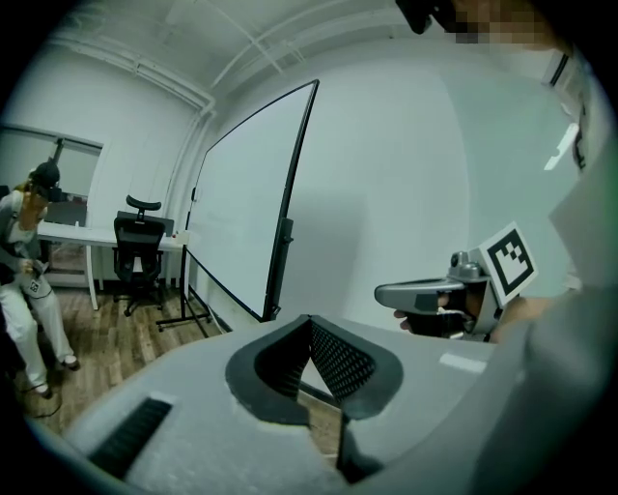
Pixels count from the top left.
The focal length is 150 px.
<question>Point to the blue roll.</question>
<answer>Not in view</answer>
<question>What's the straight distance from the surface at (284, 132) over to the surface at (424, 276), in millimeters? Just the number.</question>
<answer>848</answer>
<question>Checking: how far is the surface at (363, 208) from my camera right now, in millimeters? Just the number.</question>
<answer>744</answer>
